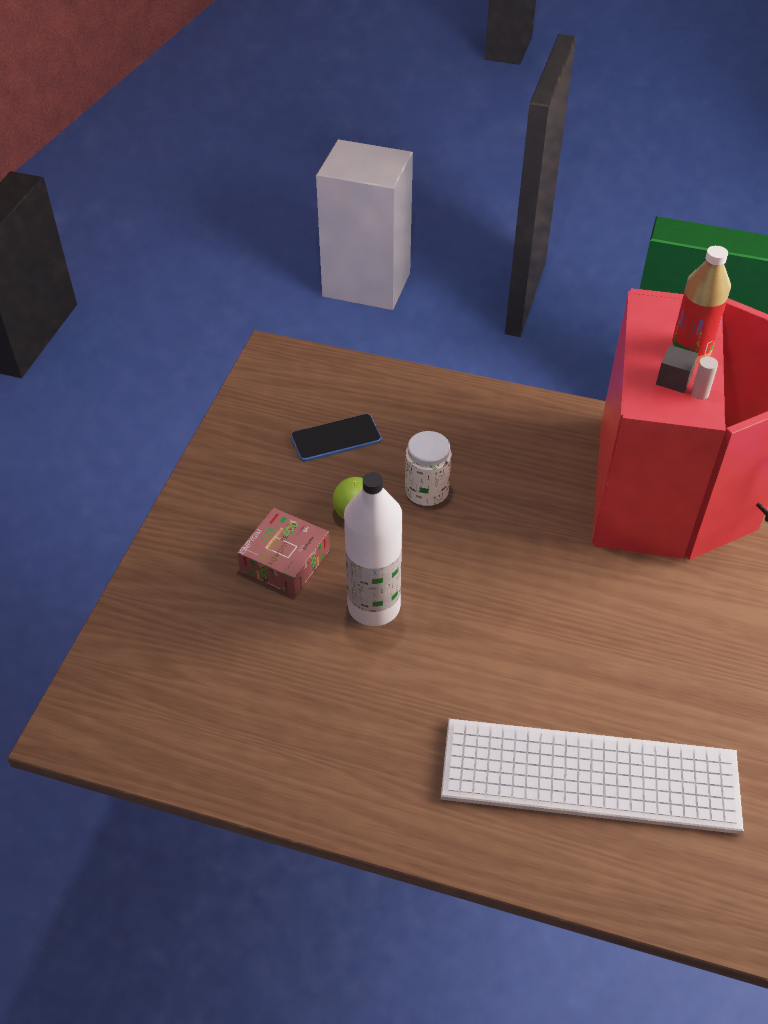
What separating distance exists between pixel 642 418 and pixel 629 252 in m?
2.427

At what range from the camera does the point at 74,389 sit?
11.494 ft

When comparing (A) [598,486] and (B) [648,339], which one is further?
(A) [598,486]

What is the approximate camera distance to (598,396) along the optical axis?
3.484m

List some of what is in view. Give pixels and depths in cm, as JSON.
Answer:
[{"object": "keyboard", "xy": [592, 776], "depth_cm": 164.8}, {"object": "box", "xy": [284, 551], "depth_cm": 187.9}]

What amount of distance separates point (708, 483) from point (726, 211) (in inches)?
104.94

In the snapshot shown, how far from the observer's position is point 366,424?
213.5cm

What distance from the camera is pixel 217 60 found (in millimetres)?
4848

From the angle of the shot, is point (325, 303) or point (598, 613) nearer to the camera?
point (598, 613)

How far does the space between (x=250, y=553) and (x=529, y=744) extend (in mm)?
559

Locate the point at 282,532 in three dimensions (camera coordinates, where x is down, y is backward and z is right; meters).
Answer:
(0.035, -1.906, -0.173)

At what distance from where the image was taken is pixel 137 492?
3224mm

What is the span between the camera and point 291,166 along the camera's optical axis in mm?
4315

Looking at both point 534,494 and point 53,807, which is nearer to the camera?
point 534,494

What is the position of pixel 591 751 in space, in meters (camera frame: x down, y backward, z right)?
(0.359, -1.678, 0.311)

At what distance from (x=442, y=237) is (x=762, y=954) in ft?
9.810

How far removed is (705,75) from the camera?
15.641 feet

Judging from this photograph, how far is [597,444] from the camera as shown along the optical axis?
2113 mm
